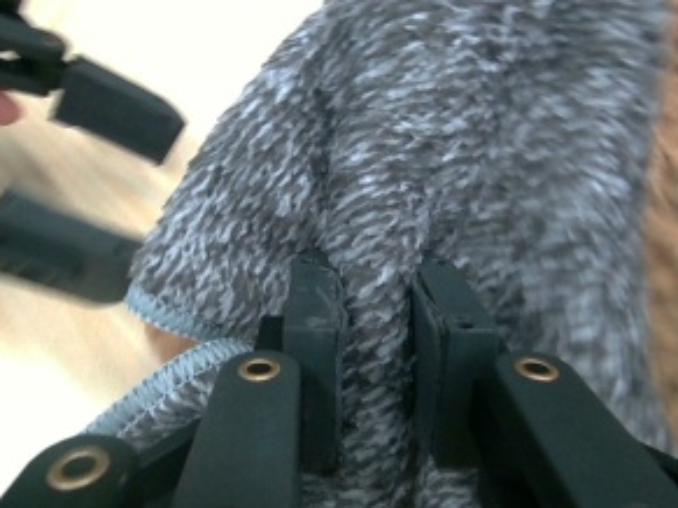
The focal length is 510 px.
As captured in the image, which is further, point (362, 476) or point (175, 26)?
point (175, 26)

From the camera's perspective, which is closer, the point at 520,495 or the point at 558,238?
the point at 520,495

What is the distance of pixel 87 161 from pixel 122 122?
0.038 metres

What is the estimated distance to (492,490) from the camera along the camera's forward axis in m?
0.073

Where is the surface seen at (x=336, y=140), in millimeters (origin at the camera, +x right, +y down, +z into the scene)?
(-1, -21, 96)

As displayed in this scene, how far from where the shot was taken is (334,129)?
3.83 inches

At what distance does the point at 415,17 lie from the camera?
0.304ft

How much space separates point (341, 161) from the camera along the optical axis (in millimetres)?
95

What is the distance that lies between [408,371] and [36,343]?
138 mm

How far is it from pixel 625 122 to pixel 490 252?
3.6 cm

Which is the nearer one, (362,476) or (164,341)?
(362,476)

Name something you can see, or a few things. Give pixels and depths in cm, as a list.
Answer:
- grey knitted garment (439, 175): 9.5 cm

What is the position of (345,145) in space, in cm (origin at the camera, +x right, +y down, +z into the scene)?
(0.1, -2.0, 9.5)

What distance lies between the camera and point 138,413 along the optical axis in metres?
0.094

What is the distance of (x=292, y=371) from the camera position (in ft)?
0.230

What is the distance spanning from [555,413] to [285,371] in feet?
0.116

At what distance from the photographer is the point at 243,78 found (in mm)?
227

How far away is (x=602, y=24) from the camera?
103 mm
